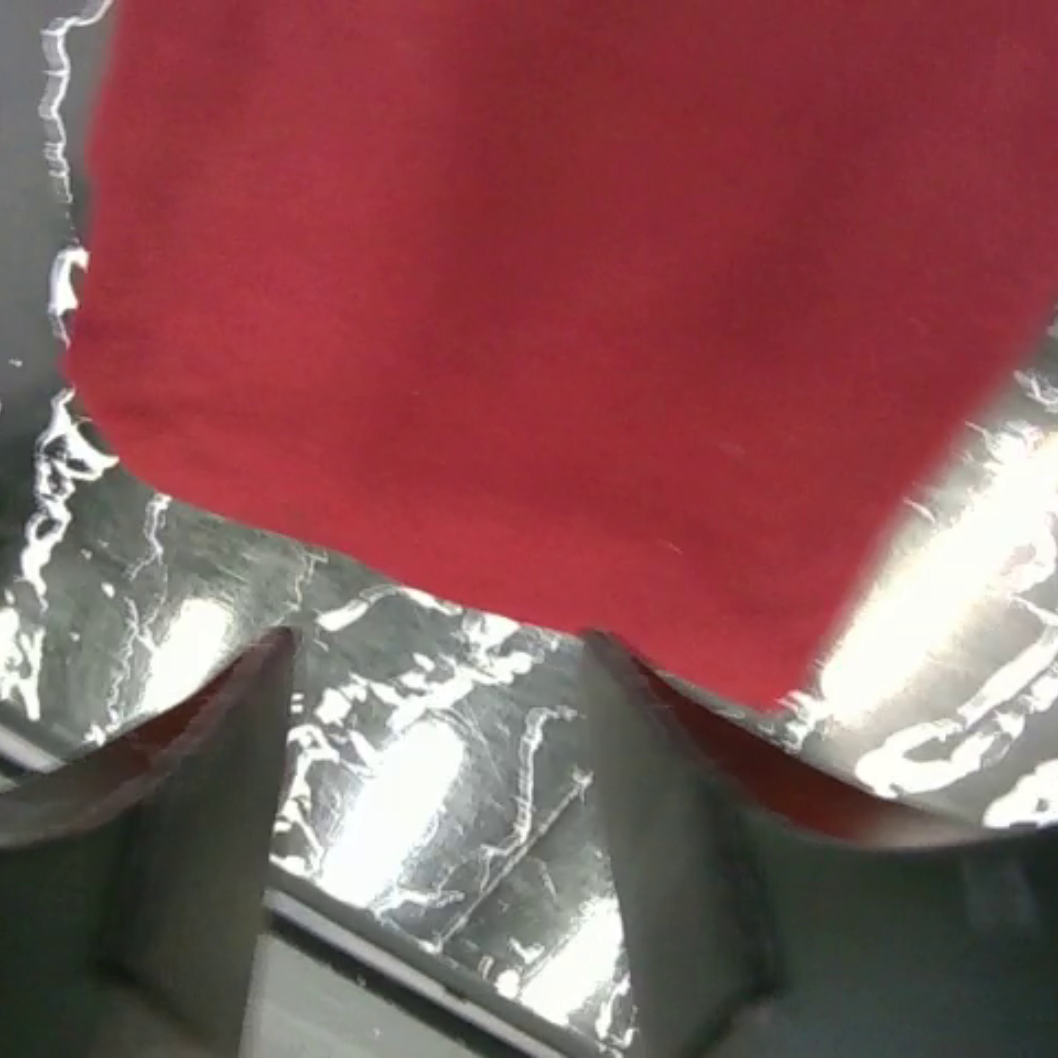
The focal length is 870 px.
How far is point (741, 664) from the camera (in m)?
0.24
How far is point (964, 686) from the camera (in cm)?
25.0
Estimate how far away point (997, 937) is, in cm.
4.2
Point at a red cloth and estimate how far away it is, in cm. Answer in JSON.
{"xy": [580, 314], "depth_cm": 20.5}
